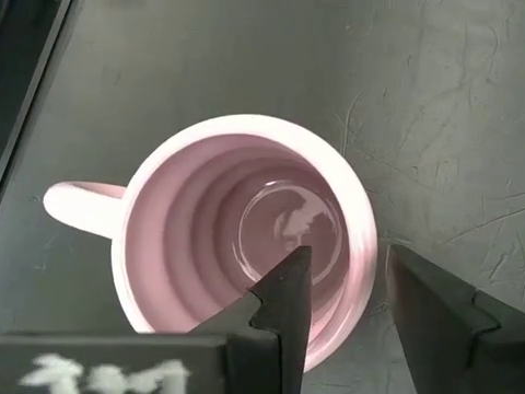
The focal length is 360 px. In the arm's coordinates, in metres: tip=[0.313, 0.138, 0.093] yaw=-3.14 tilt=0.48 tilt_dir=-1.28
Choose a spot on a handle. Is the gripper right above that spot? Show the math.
Handle: at (83, 204)
Going straight down, the gripper lands at: (349, 260)
Offset right in the image ≈ -0.096 m
Offset up in the image ≈ 0.018 m
Image right, in the arm's axes = (cos(yaw), sin(yaw)) = (cos(-3.14), sin(-3.14)) = (-1.000, -0.002)
Image up, in the arm's axes = (-sin(yaw), cos(yaw)) = (0.002, -1.000)
Move = offset right × image right + offset up × image up = -0.096 × (-1.000, -0.002) + 0.018 × (0.002, -1.000) = (0.096, -0.018) m
New position = tip + move = (0.313, 0.138) + (0.096, -0.018) = (0.409, 0.120) m
Distance to move = √(0.096² + (-0.018)²) = 0.098 m
Lined up (within 0.02 m)? 0.098 ≥ 0.02, so no
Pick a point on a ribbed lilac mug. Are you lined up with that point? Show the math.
Ribbed lilac mug: at (243, 192)
Going straight down, the gripper lands at: (349, 260)
Offset right in the image ≈ -0.052 m
Offset up in the image ≈ 0.027 m
Image right, in the arm's axes = (cos(yaw), sin(yaw)) = (cos(-3.14), sin(-3.14)) = (-1.000, -0.002)
Image up, in the arm's axes = (-sin(yaw), cos(yaw)) = (0.002, -1.000)
Move = offset right × image right + offset up × image up = -0.052 × (-1.000, -0.002) + 0.027 × (0.002, -1.000) = (0.052, -0.027) m
New position = tip + move = (0.313, 0.138) + (0.052, -0.027) = (0.365, 0.111) m
Distance to move = √(0.052² + (-0.027)²) = 0.059 m
Lined up (within 0.02 m)? 0.059 ≥ 0.02, so no
